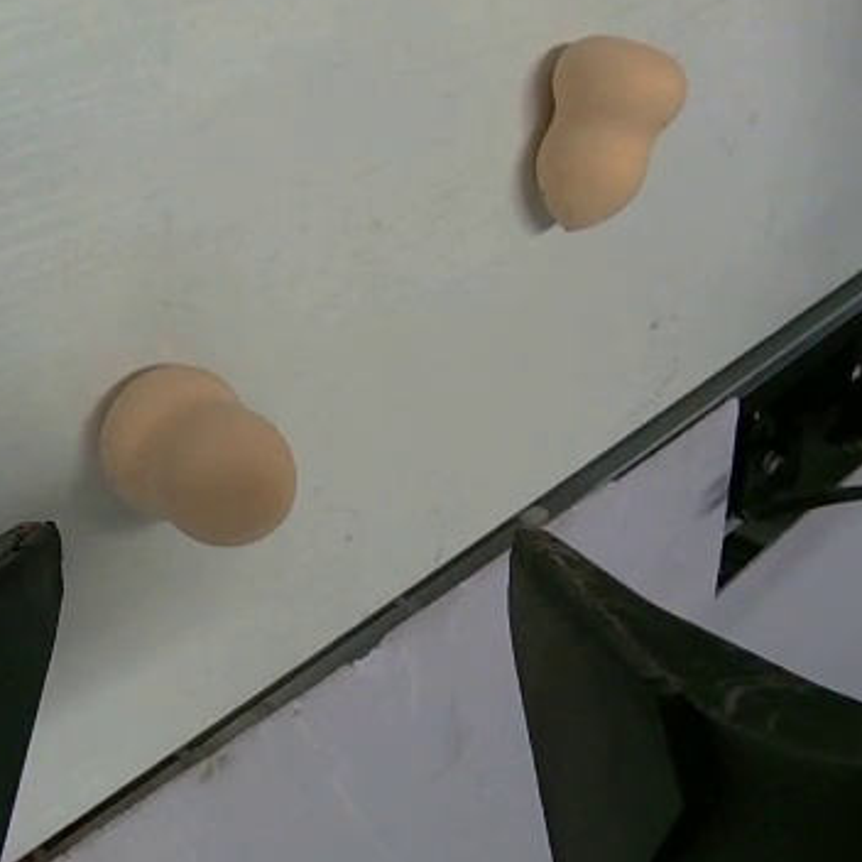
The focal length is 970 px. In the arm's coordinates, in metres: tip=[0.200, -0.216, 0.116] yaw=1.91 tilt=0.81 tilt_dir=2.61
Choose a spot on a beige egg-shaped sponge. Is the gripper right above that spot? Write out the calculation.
Beige egg-shaped sponge: pixel (189, 456)
Spot straight below the gripper: (16, 377)
Error right in the picture ~ 0.024 m
Error up in the picture ~ -0.015 m
Picture right, in the arm's axes = (cos(yaw), sin(yaw)) = (cos(1.91), sin(1.91)) = (-0.333, 0.943)
Picture up, in the arm's axes = (-sin(yaw), cos(yaw)) = (-0.943, -0.333)
Move = error right * picture right + error up * picture up = 0.024 * (-0.333, 0.943) + (-0.015) * (-0.943, -0.333) = (0.006, 0.028) m
Target = tip + move = (0.200, -0.216) + (0.006, 0.028) = (0.206, -0.188) m
Length of the move = sqrt(0.006**2 + 0.028**2) = 0.029 m
Lined up (within 0.02 m)? 0.029 >= 0.02, so no
